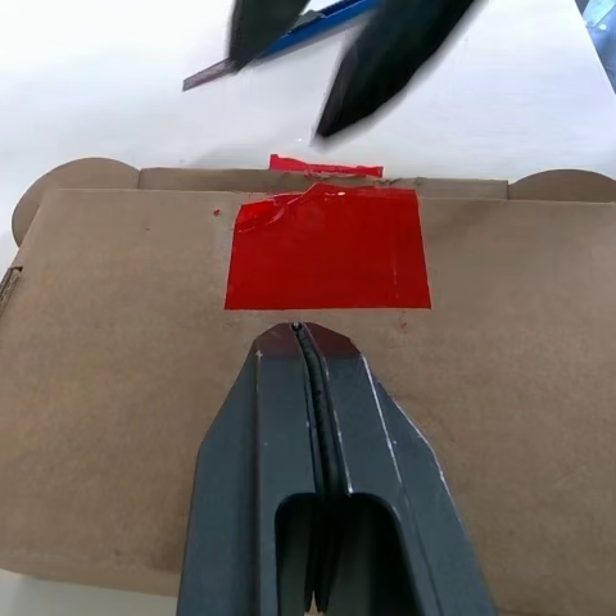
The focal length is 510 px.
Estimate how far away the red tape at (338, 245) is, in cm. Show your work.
True size ≈ 4.5 cm
Edge pixels: (232, 247), (422, 245)
Size in pixels = √((422 - 232)² + (247 - 245)²) = 190 px
Depth = focal length × true size / size in pixels = 510 × 4.5 / 190 = 12.1 cm
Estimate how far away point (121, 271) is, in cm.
12.2
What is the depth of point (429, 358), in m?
0.103
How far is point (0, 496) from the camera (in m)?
0.093
